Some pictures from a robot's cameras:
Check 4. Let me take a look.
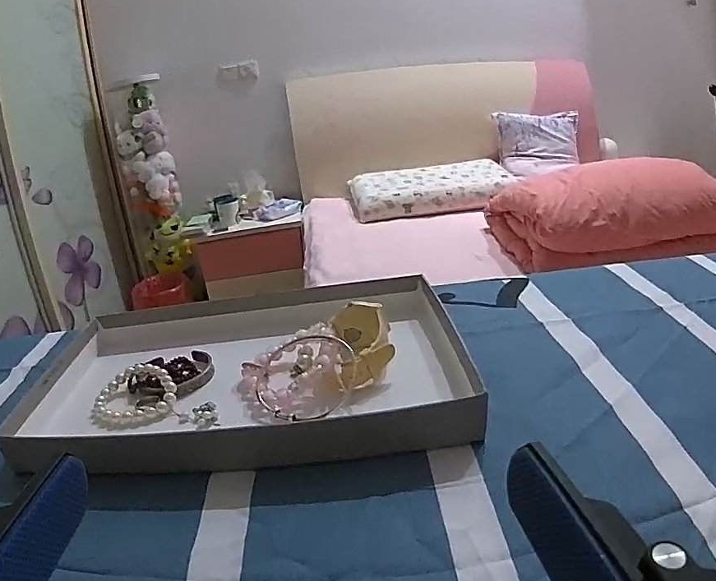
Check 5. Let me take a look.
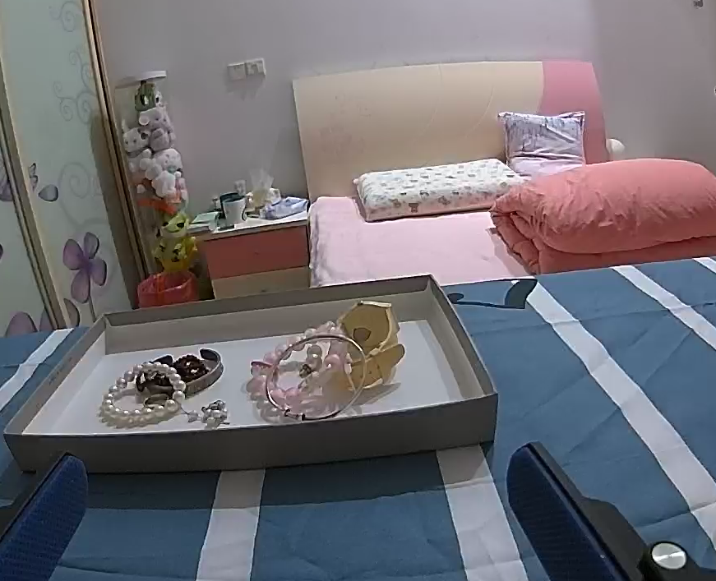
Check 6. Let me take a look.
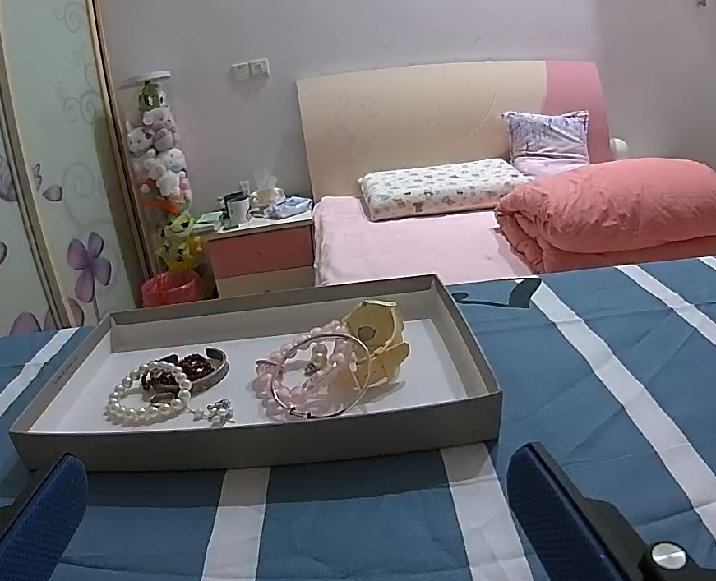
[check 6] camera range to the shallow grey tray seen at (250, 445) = 28.4 centimetres
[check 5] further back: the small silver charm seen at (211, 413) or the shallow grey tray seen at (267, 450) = the small silver charm
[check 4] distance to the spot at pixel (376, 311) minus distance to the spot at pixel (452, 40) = -175.5 centimetres
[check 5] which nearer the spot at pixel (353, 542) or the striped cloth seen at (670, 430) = the spot at pixel (353, 542)
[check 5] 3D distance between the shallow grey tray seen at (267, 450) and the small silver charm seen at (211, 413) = 7.5 centimetres
